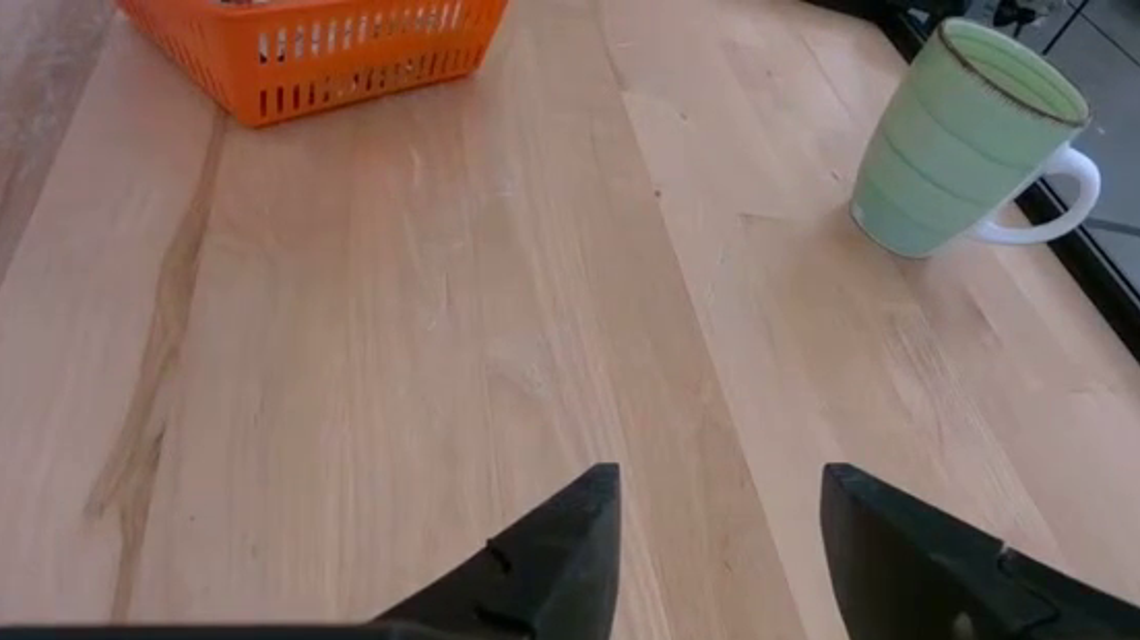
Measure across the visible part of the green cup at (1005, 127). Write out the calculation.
Physical size ~ 10.9 cm
Opposite edges: (939, 247), (1043, 61)
Apparent size = sqrt((1043 - 939)**2 + (247 - 61)**2) = 213 px
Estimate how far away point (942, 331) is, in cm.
35.6
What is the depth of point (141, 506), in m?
0.176
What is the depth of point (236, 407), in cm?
20.0
